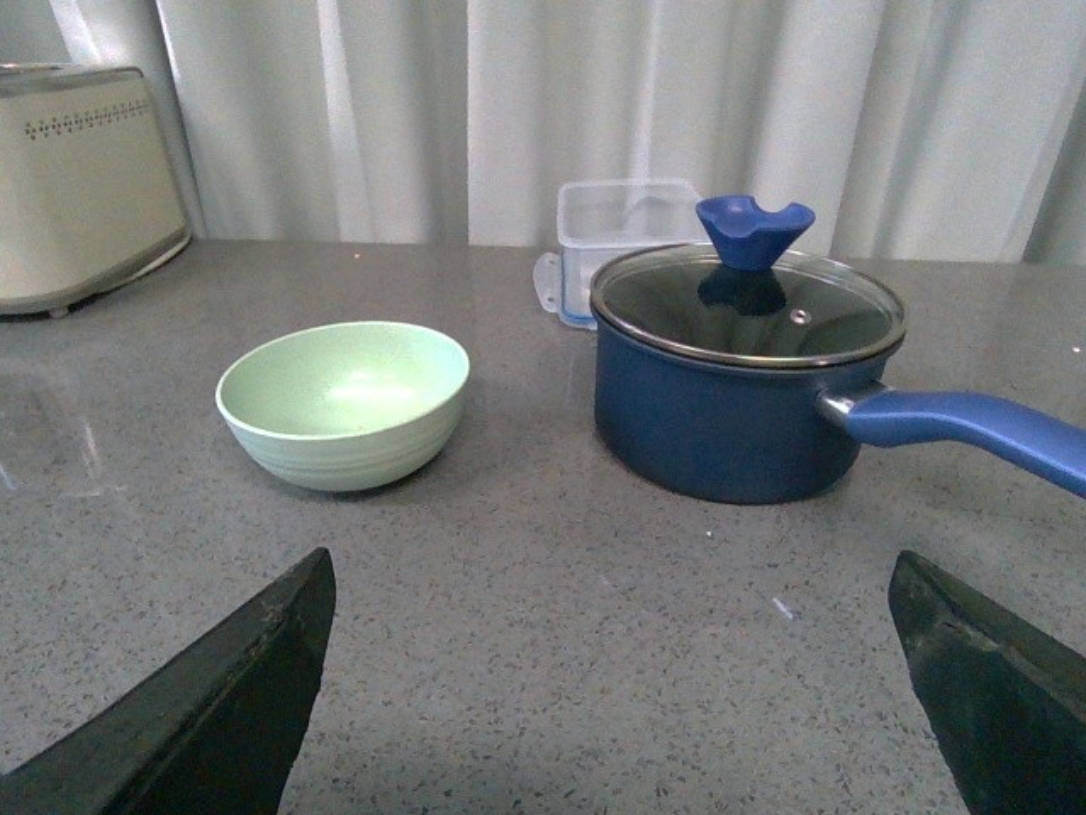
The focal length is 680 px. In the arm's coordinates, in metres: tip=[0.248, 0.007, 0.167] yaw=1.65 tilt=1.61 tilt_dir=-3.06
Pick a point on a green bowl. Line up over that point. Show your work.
Green bowl: pixel (343, 403)
Where the gripper would land: below the image
Gap right in the image ~ -0.138 m
Gap up in the image ~ 0.296 m
Image right, in the arm's axes = (cos(yaw), sin(yaw)) = (cos(1.65), sin(1.65)) = (-0.079, 0.997)
Image up, in the arm's axes = (-sin(yaw), cos(yaw)) = (-0.997, -0.079)
Move = gap right * image right + gap up * image up = -0.138 * (-0.079, 0.997) + 0.296 * (-0.997, -0.079) = (-0.284, -0.161) m
Target = tip + move = (0.248, 0.007) + (-0.284, -0.161) = (-0.036, -0.154) m
Length of the move = sqrt((-0.284)**2 + (-0.161)**2) = 0.326 m
Already lined up (within 0.02 m)? 0.326 >= 0.02, so no
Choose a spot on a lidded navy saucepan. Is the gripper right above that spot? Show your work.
Lidded navy saucepan: pixel (745, 396)
Where the gripper would land: below the image
Gap right in the image ~ 0.084 m
Gap up in the image ~ 0.207 m
Image right, in the arm's axes = (cos(yaw), sin(yaw)) = (cos(1.65), sin(1.65)) = (-0.079, 0.997)
Image up, in the arm's axes = (-sin(yaw), cos(yaw)) = (-0.997, -0.079)
Move = gap right * image right + gap up * image up = 0.084 * (-0.079, 0.997) + 0.207 * (-0.997, -0.079) = (-0.213, 0.067) m
Target = tip + move = (0.248, 0.007) + (-0.213, 0.067) = (0.035, 0.074) m
Length of the move = sqrt((-0.213)**2 + 0.067**2) = 0.223 m
Lined up (within 0.02 m)? 0.223 >= 0.02, so no
